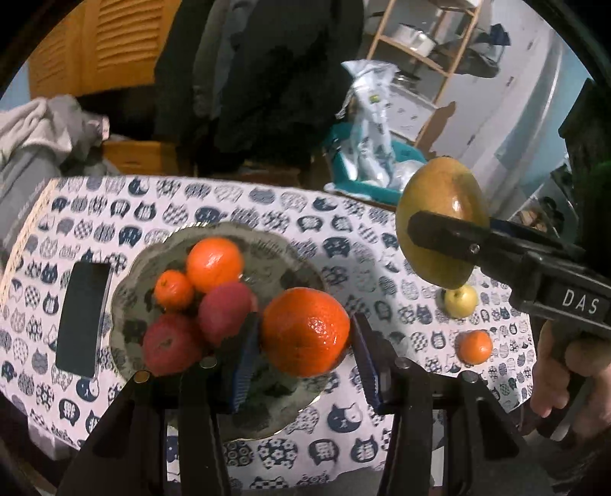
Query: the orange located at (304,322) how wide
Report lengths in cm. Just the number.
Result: 4.2
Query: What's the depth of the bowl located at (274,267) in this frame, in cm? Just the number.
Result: 31.2
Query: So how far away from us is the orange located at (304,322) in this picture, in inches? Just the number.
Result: 4.1
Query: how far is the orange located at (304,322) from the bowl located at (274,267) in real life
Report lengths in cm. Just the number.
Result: 21.3
